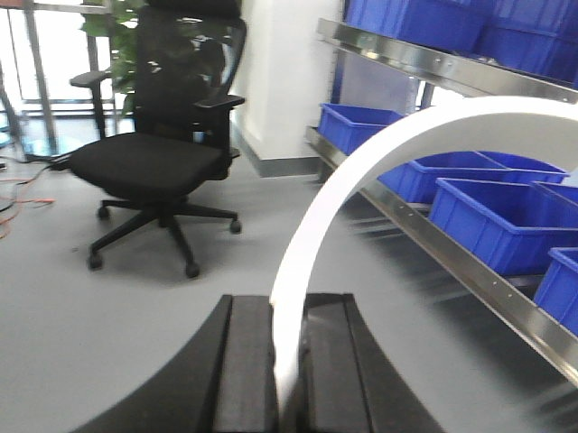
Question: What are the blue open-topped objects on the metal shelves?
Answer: Plastic storage bins

Question: What is the depth value of pixel x=267, y=171, in meters? Number only.
Answer: 2.6

Question: Checking: how far is pixel x=519, y=256 from my camera right now, in meters? Number only.
Answer: 1.3

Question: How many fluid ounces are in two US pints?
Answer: There are 32 US fluid ounces in two US pints.

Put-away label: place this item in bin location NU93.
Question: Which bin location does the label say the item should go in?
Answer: The item should go in bin location NU93.

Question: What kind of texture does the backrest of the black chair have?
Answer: The backrest has a see-through mesh texture.

Question: The white curved strip near x=379, y=150 and pixel x=442, y=404: which is further from the camera?
Answer: pixel x=442, y=404

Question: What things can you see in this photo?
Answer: Office chair, blue bins, metal shelving, leafy plant, white curved strip, black gripper

